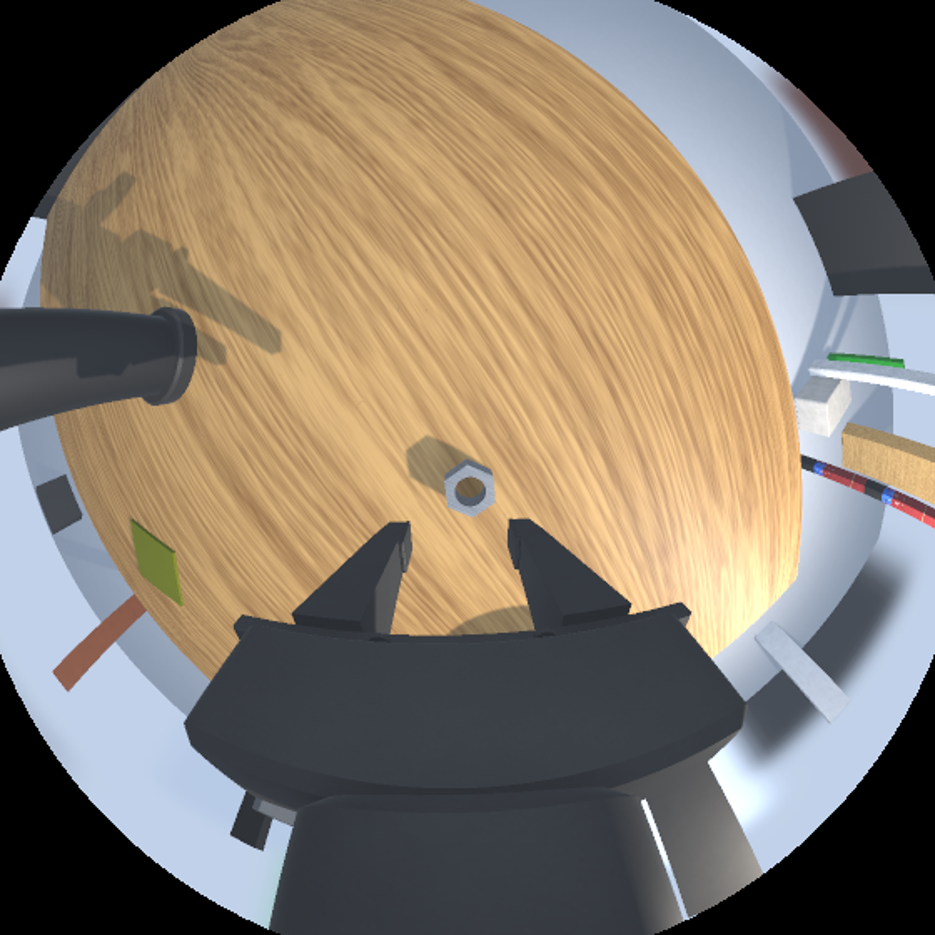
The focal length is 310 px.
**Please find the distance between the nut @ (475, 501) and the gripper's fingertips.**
Approximately 8.3 centimeters

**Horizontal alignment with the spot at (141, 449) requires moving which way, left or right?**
Left

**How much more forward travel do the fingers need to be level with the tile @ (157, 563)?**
Approximately 8.8 centimeters

